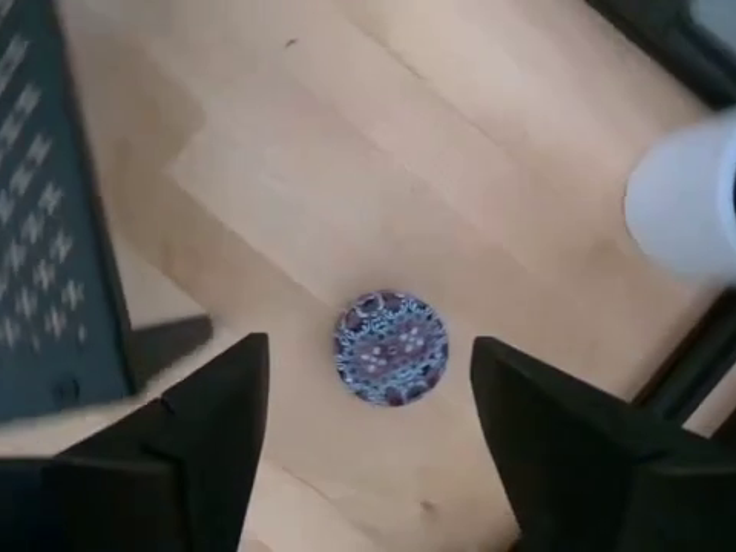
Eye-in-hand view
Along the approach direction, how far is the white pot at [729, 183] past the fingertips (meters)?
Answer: 0.139 meters
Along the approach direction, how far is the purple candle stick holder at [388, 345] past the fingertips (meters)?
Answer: 0.137 meters
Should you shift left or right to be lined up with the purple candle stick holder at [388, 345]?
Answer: right
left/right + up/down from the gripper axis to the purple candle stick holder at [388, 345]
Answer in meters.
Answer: right: 0.021 meters / down: 0.071 meters
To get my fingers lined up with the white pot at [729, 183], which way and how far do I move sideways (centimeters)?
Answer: right: 17.9 centimeters
